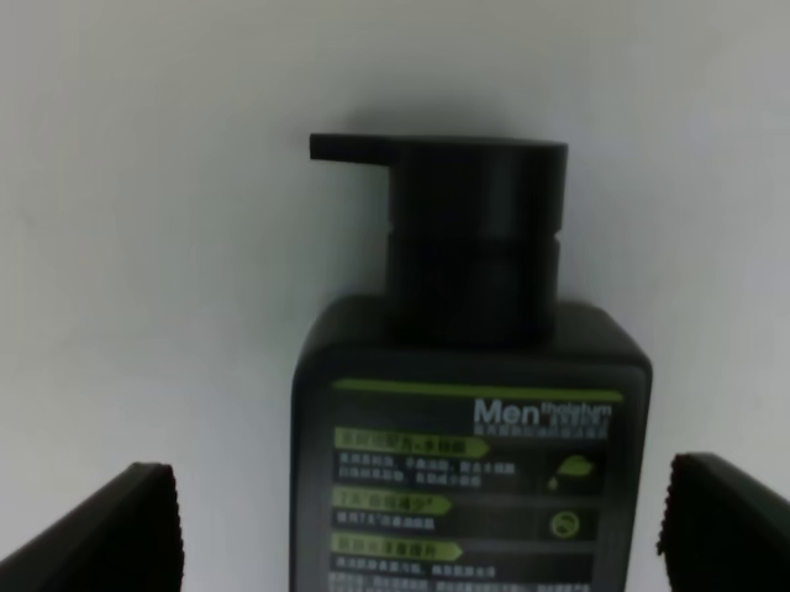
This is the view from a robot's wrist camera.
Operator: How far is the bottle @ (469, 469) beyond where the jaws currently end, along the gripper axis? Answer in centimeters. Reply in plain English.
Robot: 1.0 cm more.
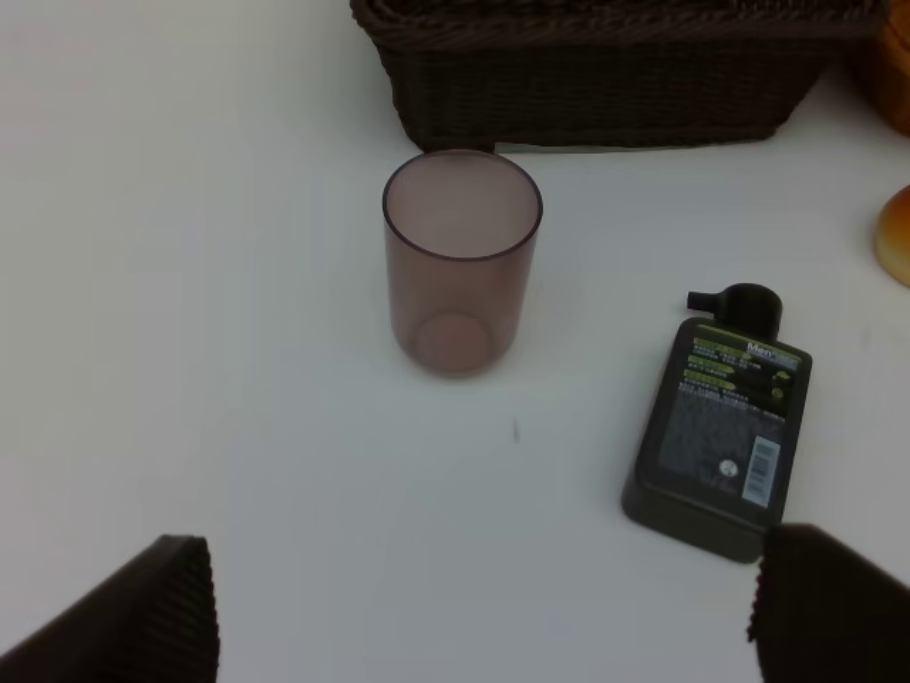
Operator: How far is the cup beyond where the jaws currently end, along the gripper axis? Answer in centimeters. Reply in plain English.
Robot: 23.7 cm more.
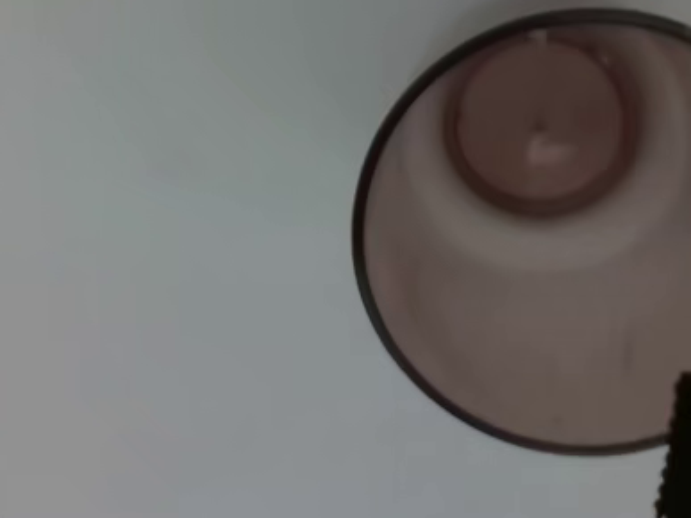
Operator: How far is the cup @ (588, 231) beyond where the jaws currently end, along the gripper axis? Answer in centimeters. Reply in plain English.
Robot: 13.3 cm more.
